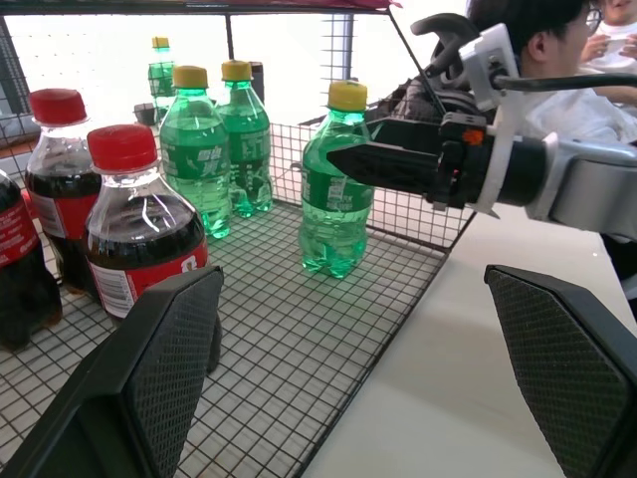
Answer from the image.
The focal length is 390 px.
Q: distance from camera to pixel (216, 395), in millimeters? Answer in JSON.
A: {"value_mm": 242}
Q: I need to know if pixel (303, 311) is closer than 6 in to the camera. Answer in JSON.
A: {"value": false}
